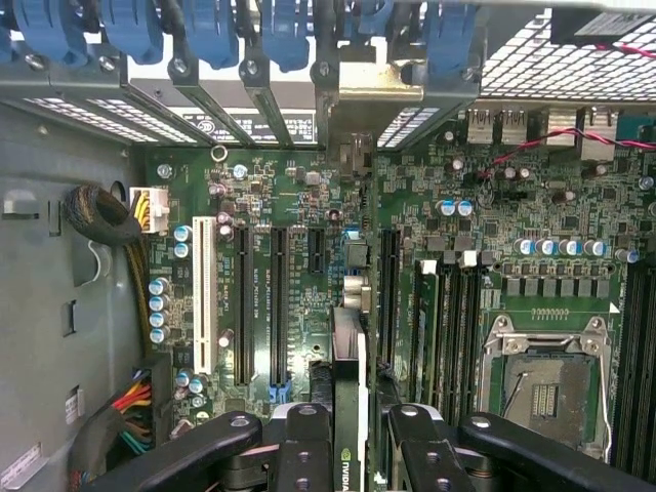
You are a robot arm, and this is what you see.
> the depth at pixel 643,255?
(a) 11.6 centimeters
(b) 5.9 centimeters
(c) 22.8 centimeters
(c)
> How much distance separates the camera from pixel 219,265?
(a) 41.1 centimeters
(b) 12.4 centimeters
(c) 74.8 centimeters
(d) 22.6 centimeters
(d)
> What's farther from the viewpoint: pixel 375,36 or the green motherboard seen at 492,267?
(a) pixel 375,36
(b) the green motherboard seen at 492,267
(b)
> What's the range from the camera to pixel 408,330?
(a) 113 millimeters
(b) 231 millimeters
(b)
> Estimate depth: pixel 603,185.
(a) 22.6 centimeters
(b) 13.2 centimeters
(a)
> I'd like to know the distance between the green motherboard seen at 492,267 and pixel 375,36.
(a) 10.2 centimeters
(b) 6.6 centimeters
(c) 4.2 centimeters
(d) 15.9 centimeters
(d)
